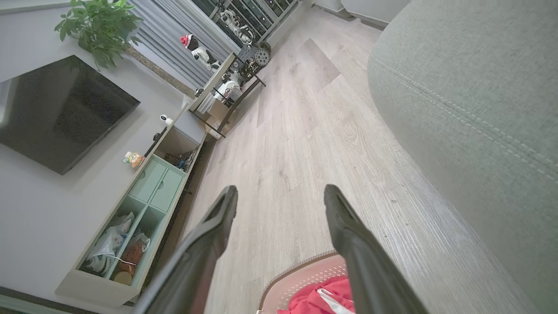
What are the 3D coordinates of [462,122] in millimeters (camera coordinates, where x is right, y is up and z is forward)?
(177, 33, 206)

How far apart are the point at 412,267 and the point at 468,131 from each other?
38.9 centimetres

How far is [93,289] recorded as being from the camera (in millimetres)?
1197

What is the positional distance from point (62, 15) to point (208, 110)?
2.100m

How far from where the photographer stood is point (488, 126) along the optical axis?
183 mm

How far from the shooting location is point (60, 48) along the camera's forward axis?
2176 millimetres

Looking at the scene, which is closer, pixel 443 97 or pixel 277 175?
pixel 443 97

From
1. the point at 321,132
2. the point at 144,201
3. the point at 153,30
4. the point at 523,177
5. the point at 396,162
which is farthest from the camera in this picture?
the point at 153,30

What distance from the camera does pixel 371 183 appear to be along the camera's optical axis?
2.192 feet

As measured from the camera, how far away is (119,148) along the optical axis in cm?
200.9

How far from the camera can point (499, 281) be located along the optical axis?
0.354 meters

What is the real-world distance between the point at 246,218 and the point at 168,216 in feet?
2.710

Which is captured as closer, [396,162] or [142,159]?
[396,162]

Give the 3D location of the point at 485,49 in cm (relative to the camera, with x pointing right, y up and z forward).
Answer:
(20.6, 10.8, 20.8)

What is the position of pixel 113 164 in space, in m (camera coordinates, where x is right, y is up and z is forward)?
(-1.443, -0.067, 1.885)

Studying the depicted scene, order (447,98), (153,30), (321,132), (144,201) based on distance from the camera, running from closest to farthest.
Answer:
(447,98), (321,132), (144,201), (153,30)

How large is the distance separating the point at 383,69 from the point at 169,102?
3029 mm

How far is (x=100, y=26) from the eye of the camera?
2.491 m

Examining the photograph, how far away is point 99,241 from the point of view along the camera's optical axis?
1.339m

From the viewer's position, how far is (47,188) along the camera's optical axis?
1.461 metres

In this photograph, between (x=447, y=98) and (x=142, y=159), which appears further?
(x=142, y=159)

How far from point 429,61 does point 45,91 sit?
260.9cm

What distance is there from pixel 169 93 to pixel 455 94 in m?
3.301
